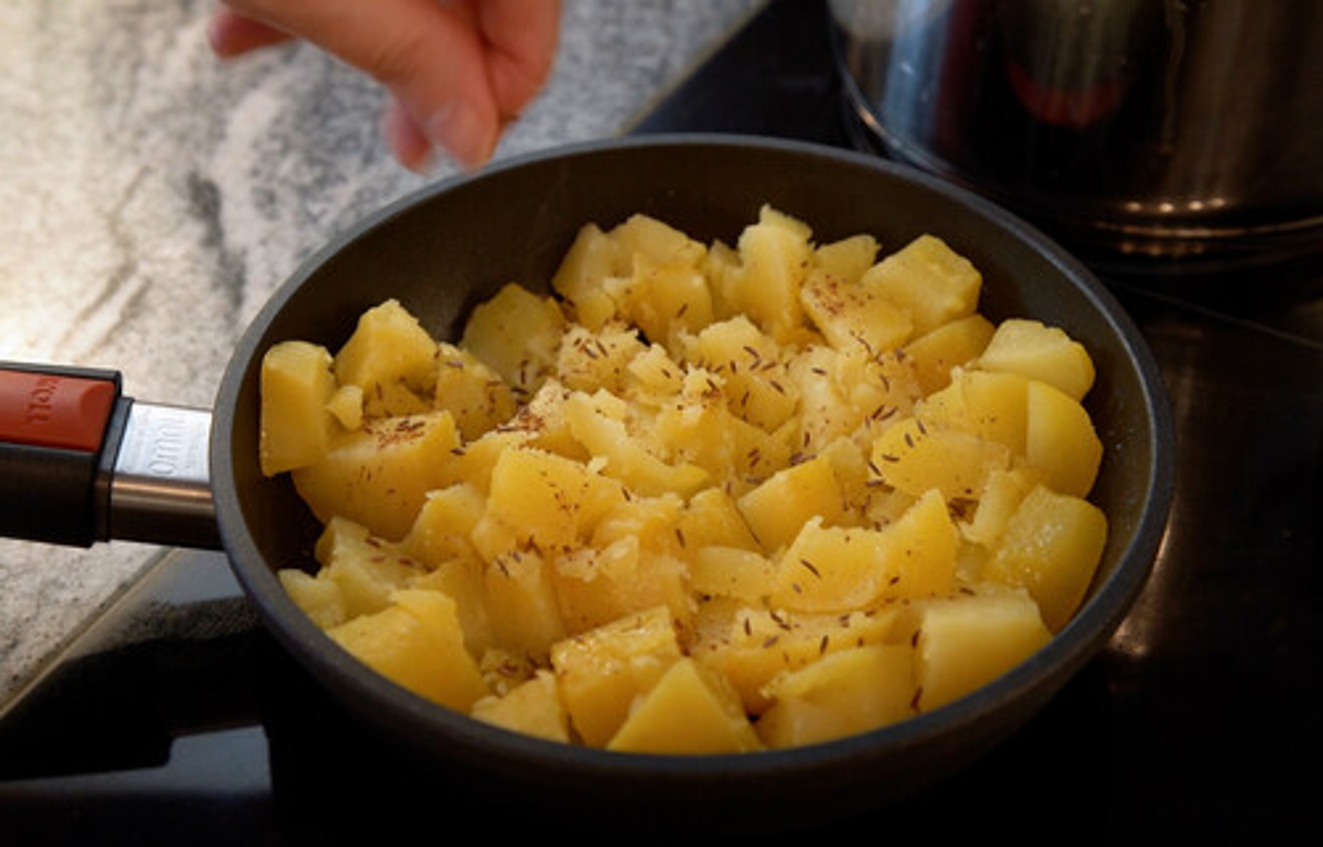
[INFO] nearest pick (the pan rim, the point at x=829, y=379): pan rim
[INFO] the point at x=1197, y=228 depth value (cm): 83
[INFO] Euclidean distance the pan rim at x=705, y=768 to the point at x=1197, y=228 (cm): 35
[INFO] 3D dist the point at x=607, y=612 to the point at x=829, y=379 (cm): 12
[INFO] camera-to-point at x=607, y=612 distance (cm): 67
